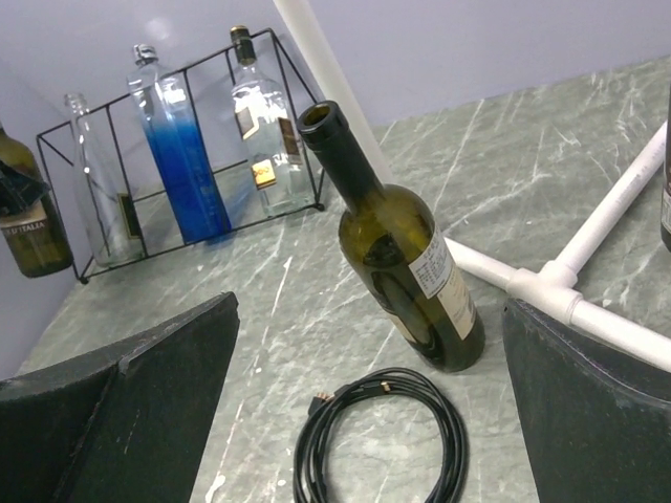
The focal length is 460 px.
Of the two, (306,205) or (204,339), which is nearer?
(204,339)

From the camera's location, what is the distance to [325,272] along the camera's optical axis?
61.8 cm

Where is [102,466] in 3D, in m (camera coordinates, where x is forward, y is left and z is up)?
(0.085, 0.041, -0.038)

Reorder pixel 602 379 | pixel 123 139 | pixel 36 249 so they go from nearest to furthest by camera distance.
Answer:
pixel 602 379, pixel 36 249, pixel 123 139

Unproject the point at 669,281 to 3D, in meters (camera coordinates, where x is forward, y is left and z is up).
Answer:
(0.393, -0.314, -0.028)

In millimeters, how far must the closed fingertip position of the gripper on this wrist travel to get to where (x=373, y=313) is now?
393

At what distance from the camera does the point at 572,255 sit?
0.427 m

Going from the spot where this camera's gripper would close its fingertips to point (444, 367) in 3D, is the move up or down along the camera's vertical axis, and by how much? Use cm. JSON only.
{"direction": "down", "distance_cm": 9.5}

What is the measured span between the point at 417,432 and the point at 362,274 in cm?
18.3

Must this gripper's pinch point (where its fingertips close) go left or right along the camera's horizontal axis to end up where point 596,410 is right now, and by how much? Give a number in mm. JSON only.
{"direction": "right", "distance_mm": 36}

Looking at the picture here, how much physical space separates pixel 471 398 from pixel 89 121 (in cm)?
78.8

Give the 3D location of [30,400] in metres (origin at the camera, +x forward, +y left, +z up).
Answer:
(0.070, 0.043, -0.021)

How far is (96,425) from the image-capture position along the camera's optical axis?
8.3 centimetres

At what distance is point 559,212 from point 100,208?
2.443ft

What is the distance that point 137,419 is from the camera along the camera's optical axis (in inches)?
3.76

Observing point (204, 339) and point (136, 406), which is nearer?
point (136, 406)

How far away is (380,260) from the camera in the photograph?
326mm

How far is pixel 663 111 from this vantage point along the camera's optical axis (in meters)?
0.515

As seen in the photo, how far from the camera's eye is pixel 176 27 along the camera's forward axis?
73.6 centimetres

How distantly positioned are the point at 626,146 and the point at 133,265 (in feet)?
2.651

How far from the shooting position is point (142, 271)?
0.839 meters

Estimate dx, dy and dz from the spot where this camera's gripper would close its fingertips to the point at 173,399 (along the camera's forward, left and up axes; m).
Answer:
(-0.039, 0.048, -0.016)

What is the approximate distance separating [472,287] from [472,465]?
0.186m

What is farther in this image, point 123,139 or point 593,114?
point 123,139

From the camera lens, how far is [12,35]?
2.732 feet

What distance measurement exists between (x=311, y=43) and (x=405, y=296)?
0.743 feet

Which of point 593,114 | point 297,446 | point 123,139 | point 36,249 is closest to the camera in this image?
point 297,446
